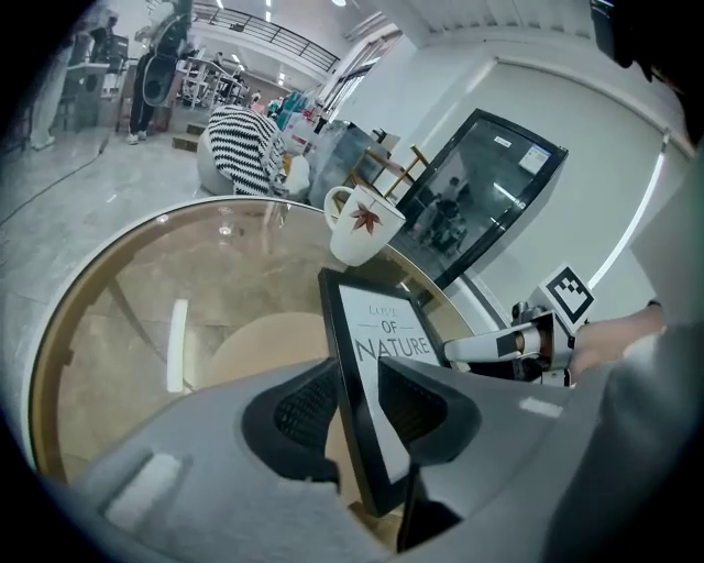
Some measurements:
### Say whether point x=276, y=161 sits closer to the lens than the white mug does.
no

